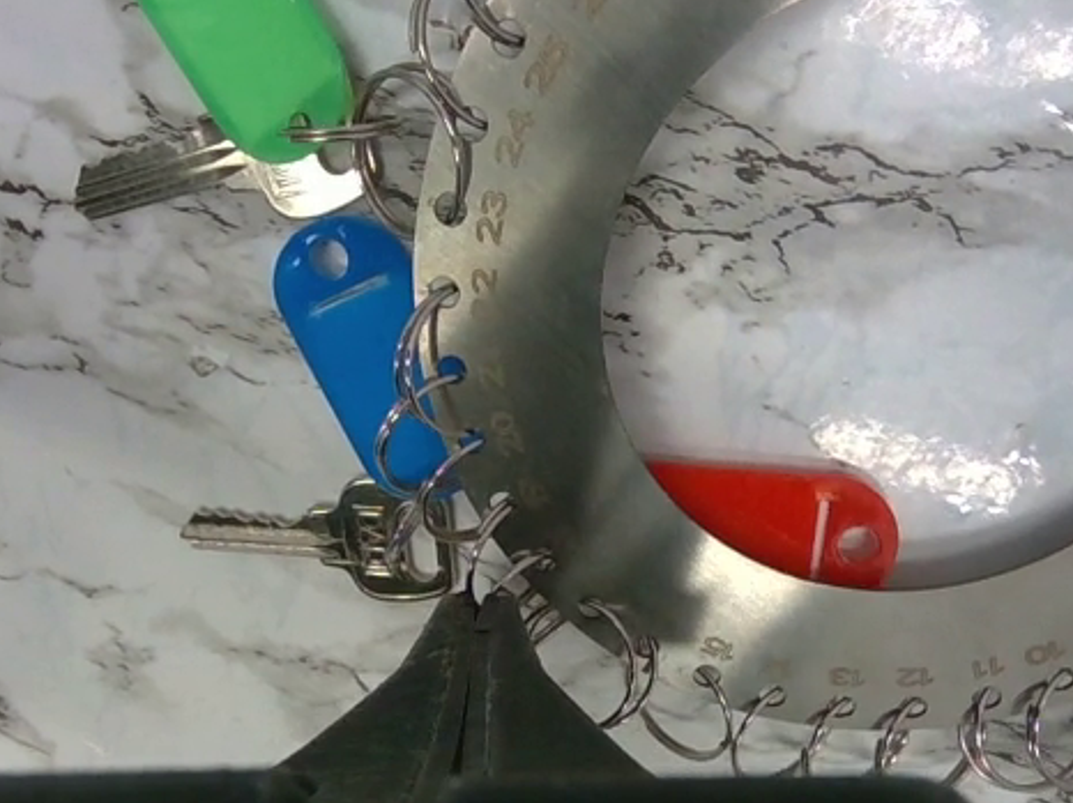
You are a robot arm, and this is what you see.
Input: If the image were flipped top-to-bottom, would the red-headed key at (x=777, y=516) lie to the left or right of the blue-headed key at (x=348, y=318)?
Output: right
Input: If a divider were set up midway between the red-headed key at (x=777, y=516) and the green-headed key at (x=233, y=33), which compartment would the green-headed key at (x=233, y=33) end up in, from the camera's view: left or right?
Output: left
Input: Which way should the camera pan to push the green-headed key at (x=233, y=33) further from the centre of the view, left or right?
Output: right
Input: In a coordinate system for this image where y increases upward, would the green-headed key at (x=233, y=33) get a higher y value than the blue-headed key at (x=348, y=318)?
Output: yes
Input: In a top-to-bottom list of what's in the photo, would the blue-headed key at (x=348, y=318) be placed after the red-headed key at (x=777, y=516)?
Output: no
